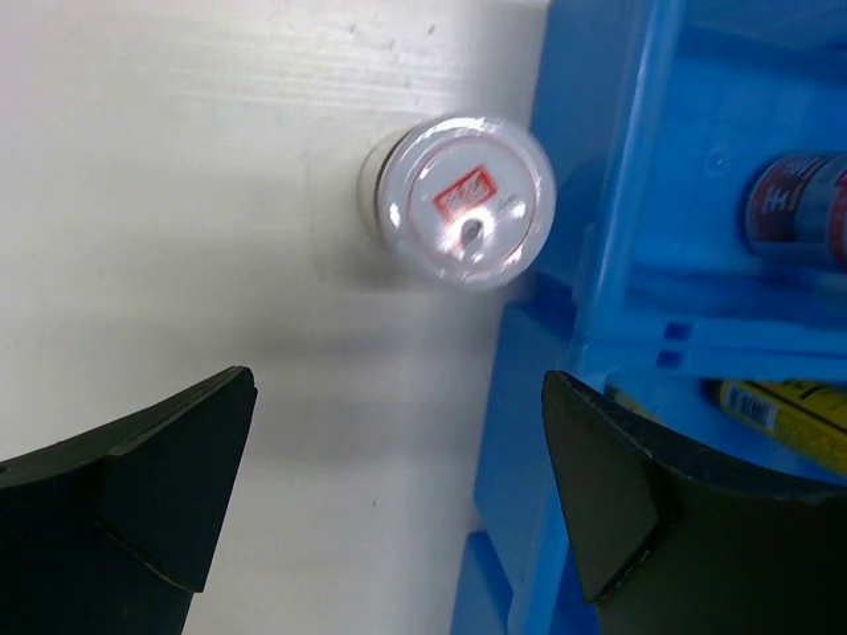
### gripper has to go right for the blue plastic three-compartment bin at pixel (663, 76)?
yes

### What forward distance along the tool axis separates the fingertips from the blue plastic three-compartment bin at pixel (663, 76)?
around 3.0 in

